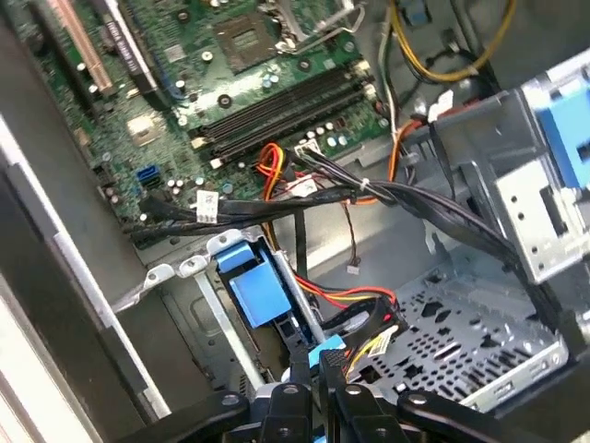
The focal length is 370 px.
[request] Depth reading at the point at 377,336? (in centimetres)
[reply] 20.0 cm
[request] At which pixel can you see a perforated cage wall, and how far away, in centimetres?
[reply] 461,370, 21.9 cm
